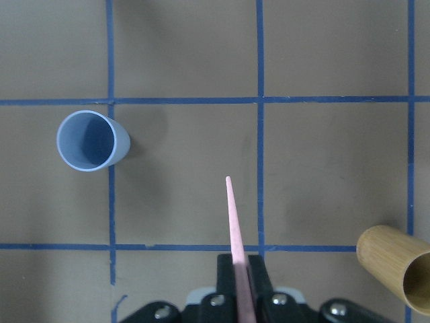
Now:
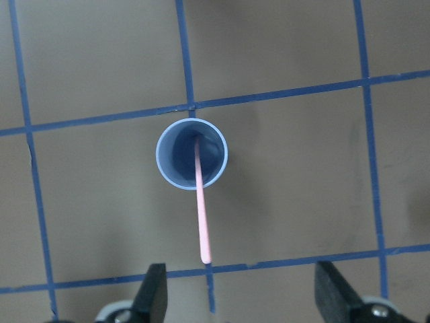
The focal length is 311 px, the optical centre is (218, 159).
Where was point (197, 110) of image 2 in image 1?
[116, 105]
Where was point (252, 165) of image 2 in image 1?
[158, 160]
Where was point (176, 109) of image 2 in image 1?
[97, 102]
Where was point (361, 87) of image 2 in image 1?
[256, 104]
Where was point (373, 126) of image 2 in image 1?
[264, 138]
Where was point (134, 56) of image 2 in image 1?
[66, 52]
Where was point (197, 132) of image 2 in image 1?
hidden
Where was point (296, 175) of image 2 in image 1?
[194, 173]
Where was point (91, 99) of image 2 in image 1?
[25, 86]
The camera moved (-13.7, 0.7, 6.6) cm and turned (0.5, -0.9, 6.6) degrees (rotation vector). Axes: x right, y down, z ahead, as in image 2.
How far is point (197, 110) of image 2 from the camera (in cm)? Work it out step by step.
Same point in image 1: (116, 105)
Lens distortion: small
Corrected for the turn = (116, 105) rotated by (-0.5, 0.9, -6.6) degrees = (116, 120)
Shift in x = 116 - 197 = -81 px
Pixels from centre = 116 - 218 = -102 px
Depth = (focal length * move right - pixels from centre * move ahead) / shift = (311 * (-13.7) - (-102) * 6.6) / (-81) = (-4260.7 - (-673.2)) / (-81) = -3587.5 / (-81) = 44.3 cm
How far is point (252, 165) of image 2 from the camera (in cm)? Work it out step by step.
Same point in image 1: (158, 160)
Lens distortion: small
Corrected for the turn = (158, 160) rotated by (-0.5, 0.9, -6.6) degrees = (164, 169)
Shift in x = 164 - 252 = -88 px
Pixels from centre = 164 - 218 = -54 px
Depth = (focal length * move right - pixels from centre * move ahead) / shift = (311 * (-13.7) - (-54) * 6.6) / (-88) = (-4260.7 - (-356.4)) / (-88) = -3904.3 / (-88) = 44.4 cm
